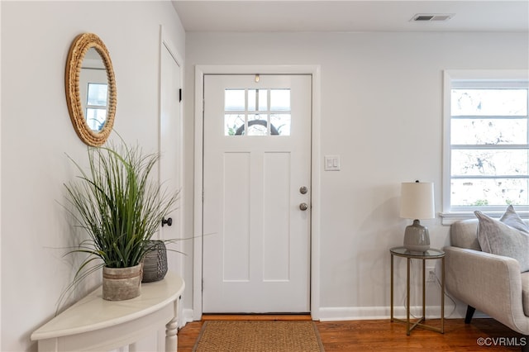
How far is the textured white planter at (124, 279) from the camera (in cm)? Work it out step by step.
Opposite edges: (102, 282), (141, 282)
Actual size ≈ 12.9 cm
Size in the image = 141 - 102 = 39 px
Focal length ≈ 340 px
Distance from the camera = focal length * actual size / size in the image = 340 * 12.9 / 39 = 112.5 cm
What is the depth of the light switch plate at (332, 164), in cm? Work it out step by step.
Opposite edges: (324, 163), (340, 163)
Actual size ≈ 13.0 cm
Size in the image = 340 - 324 = 16 px
Distance from the camera = focal length * actual size / size in the image = 340 * 13.0 / 16 = 276.2 cm
